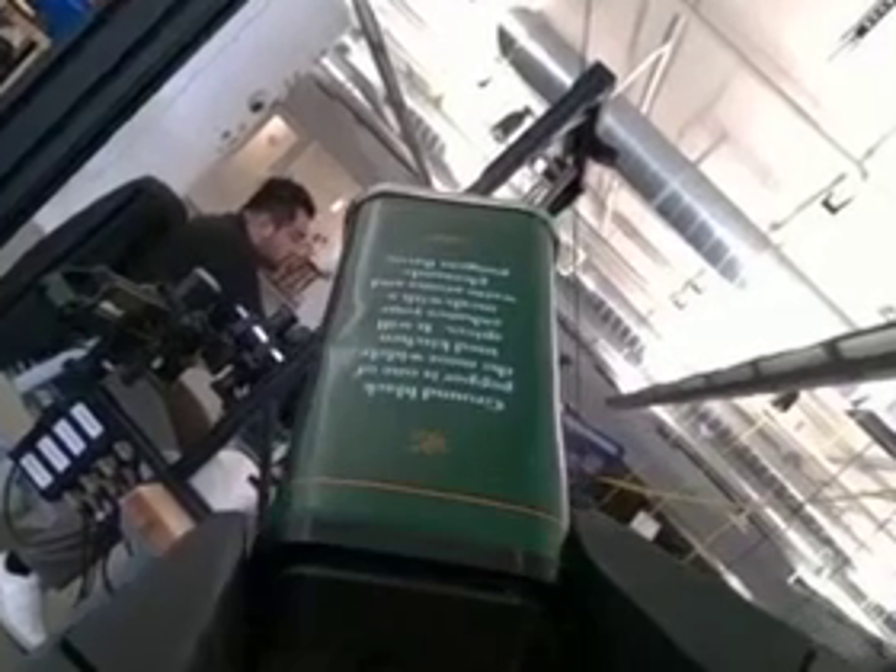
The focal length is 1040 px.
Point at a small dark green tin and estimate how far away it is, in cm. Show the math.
Pixel: (420, 408)
Endpoints: (318, 359), (558, 397)
Apparent span = √((558 - 318)² + (397 - 359)²) = 243 px
True span ≈ 2.7 cm
Distance from the camera = focal length × true span / apparent span = 1040 × 2.7 / 243 = 11.6 cm
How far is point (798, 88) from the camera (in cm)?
357.0
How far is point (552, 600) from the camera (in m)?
0.10
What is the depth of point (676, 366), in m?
4.80
